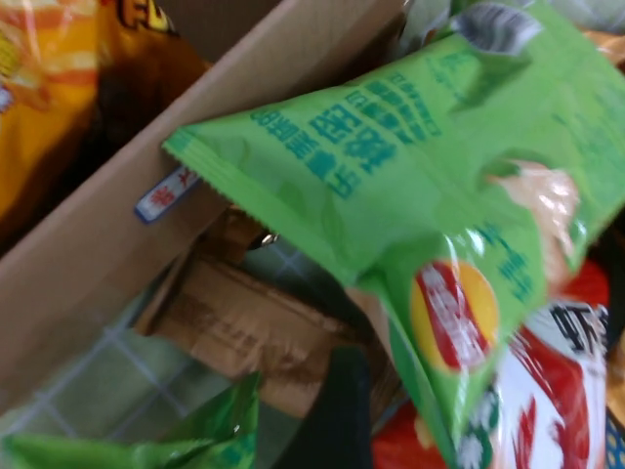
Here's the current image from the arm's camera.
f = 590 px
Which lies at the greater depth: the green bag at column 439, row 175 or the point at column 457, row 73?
the point at column 457, row 73
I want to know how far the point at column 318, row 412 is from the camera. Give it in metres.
0.085 metres
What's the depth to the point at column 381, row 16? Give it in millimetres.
279 millimetres
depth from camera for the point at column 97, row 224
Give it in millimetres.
198 millimetres
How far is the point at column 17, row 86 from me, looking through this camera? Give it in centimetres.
20.9 centimetres
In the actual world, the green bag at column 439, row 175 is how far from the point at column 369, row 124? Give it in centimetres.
3.0 centimetres
